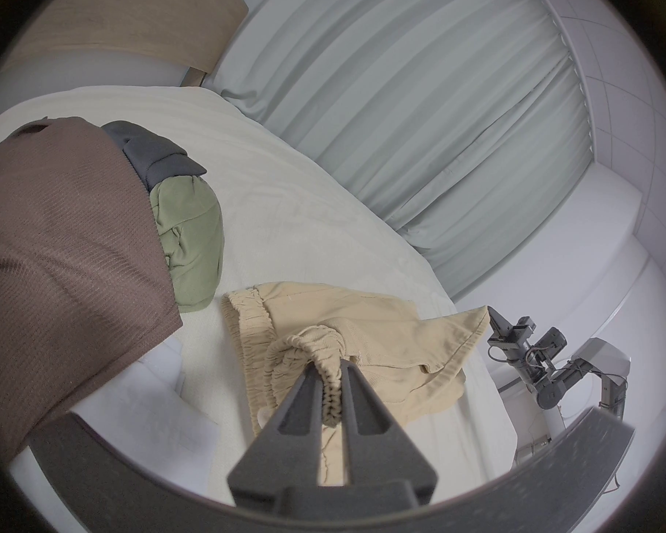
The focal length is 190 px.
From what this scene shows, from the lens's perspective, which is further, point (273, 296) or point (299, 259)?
point (299, 259)

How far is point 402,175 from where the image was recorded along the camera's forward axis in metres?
1.086

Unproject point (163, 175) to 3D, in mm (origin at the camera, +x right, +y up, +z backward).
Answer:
(-153, 83, -123)

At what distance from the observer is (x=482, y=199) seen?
1.173m

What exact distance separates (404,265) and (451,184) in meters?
0.794

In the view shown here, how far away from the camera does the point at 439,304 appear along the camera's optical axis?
0.790m

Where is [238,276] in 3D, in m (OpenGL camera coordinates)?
(-0.097, -0.010, -0.183)

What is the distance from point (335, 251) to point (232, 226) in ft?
0.696

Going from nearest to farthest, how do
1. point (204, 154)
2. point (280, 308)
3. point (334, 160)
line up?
1. point (280, 308)
2. point (204, 154)
3. point (334, 160)

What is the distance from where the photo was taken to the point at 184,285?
119 mm

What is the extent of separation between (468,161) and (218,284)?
1439mm

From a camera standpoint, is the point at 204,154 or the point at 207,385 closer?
the point at 207,385

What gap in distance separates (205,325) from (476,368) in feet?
2.978

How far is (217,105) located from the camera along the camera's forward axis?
0.508 metres

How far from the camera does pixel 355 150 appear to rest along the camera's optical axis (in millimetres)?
947

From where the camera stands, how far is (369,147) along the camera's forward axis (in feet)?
3.100

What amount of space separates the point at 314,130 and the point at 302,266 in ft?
3.010

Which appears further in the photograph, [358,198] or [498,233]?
[498,233]

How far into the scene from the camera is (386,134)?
2.940 feet

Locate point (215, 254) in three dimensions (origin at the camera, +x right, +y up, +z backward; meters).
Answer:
(-0.108, 0.011, -0.157)

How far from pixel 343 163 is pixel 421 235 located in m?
0.792

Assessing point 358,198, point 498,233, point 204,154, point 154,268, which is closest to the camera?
point 154,268

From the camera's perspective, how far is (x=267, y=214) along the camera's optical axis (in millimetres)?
291
